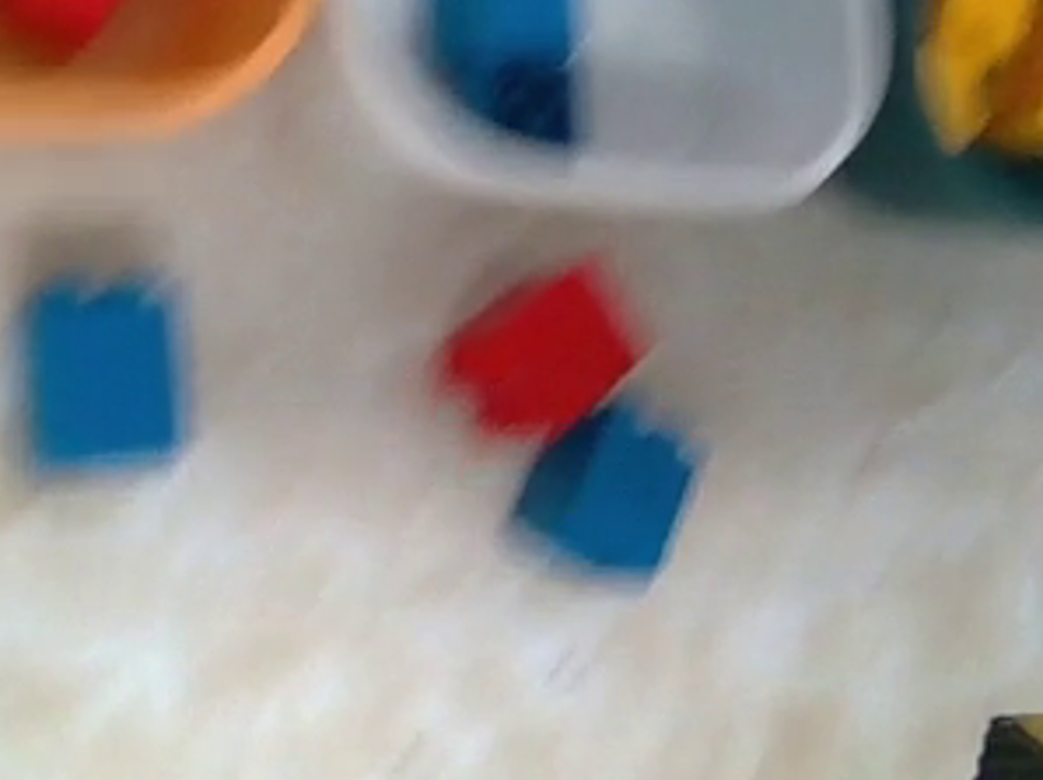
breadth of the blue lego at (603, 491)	0.04 m
